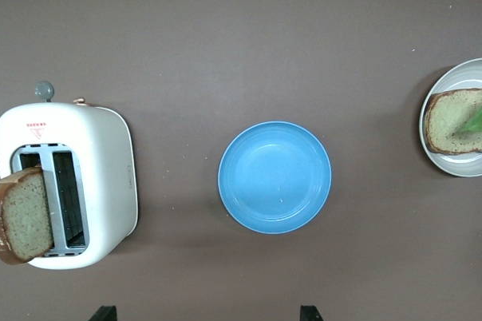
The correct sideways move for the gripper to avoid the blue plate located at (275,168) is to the left.
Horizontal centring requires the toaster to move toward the right.
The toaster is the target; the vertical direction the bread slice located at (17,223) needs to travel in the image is up.
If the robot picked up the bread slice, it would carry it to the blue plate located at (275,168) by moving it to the right in the frame.
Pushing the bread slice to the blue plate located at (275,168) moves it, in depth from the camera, farther
